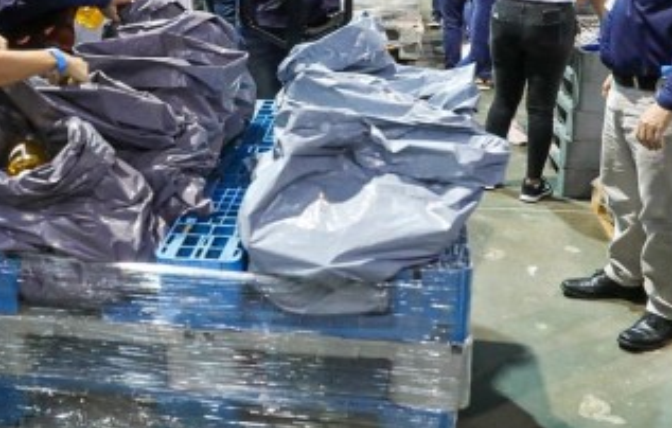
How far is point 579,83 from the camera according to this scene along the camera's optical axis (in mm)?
4690

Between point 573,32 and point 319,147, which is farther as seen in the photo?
point 573,32

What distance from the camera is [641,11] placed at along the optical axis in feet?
10.4

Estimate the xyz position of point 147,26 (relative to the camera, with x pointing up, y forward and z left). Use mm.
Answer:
(549, 2316, 551)

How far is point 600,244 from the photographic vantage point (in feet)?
14.6

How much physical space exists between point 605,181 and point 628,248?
1.04 ft

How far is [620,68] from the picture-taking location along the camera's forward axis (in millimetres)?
3362

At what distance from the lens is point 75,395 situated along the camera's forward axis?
201 centimetres

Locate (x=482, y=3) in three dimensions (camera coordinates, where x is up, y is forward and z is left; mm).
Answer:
(1607, 6312, -1098)

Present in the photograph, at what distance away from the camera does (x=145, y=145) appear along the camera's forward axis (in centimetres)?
206

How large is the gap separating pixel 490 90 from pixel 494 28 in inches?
90.9

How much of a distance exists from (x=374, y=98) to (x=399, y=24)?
5.57m

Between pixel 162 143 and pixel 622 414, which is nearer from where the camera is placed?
pixel 162 143

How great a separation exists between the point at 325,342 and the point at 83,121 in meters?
0.76

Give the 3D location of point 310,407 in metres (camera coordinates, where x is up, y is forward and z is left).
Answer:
(-0.44, 1.93, 0.06)

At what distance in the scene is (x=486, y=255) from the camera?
4.26 meters

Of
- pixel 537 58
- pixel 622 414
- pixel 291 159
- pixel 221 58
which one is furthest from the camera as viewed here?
pixel 537 58

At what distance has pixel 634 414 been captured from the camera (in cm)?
311

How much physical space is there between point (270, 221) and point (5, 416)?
0.87m

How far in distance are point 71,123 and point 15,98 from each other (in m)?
0.19

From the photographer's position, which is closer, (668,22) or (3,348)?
(3,348)

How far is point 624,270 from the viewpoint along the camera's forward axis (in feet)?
12.6

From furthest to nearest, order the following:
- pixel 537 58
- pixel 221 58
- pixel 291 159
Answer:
pixel 537 58, pixel 221 58, pixel 291 159
